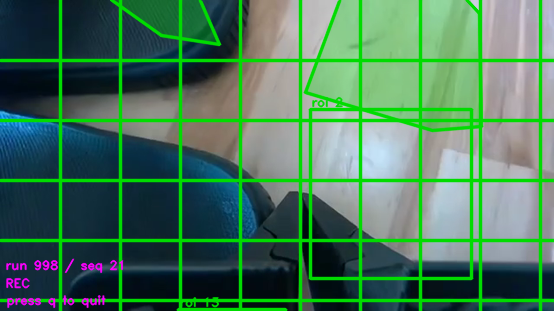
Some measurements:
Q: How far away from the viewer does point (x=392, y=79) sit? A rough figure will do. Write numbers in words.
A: fourteen centimetres
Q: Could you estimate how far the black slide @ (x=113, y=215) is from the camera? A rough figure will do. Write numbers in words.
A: thirteen centimetres
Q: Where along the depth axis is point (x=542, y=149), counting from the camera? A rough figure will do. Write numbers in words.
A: twelve centimetres
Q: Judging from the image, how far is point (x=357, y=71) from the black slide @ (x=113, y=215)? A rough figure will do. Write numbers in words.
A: fourteen centimetres
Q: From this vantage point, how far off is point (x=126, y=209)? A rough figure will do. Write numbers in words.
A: thirteen centimetres
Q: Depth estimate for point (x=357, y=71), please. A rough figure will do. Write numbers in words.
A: fourteen centimetres
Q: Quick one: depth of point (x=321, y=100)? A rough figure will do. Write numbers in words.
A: fourteen centimetres
